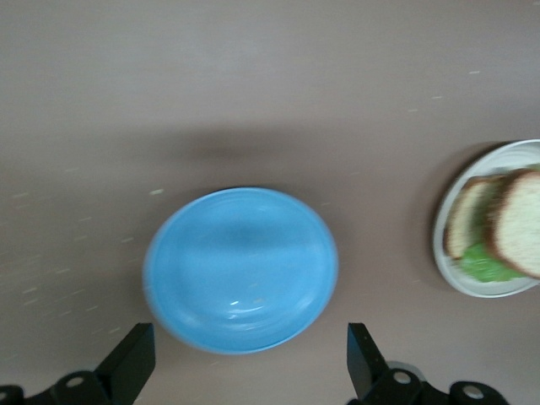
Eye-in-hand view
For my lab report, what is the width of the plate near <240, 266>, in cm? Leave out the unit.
20.5
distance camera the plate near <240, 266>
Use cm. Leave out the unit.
36.6
